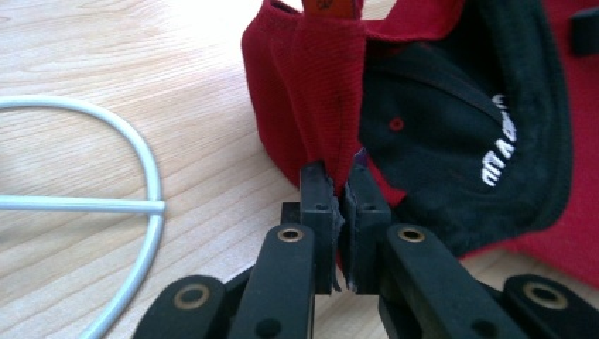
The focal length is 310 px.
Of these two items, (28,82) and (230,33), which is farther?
(230,33)

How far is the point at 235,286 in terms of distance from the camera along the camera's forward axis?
0.067 metres

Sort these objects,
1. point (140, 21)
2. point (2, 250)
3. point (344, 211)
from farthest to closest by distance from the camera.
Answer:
point (140, 21), point (2, 250), point (344, 211)

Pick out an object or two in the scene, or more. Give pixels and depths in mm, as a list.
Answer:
- red cloth [311, 92]: 85 mm

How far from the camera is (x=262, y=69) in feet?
0.353

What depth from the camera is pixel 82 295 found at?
115 mm

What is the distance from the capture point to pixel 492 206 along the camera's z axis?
148mm

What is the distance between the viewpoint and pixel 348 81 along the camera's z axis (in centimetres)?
7.8

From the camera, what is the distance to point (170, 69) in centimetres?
18.2

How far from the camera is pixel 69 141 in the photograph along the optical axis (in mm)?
148

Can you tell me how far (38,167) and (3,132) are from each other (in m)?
0.029

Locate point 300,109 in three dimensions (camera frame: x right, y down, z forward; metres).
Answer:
(0.000, -0.018, 0.094)

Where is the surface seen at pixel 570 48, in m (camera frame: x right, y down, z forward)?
(0.157, -0.070, 0.177)

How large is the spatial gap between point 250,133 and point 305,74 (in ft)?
0.286

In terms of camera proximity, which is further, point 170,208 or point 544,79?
point 544,79

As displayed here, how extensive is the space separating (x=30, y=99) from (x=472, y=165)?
0.756 ft

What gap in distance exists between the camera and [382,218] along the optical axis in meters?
0.078

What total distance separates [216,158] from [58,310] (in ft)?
0.280
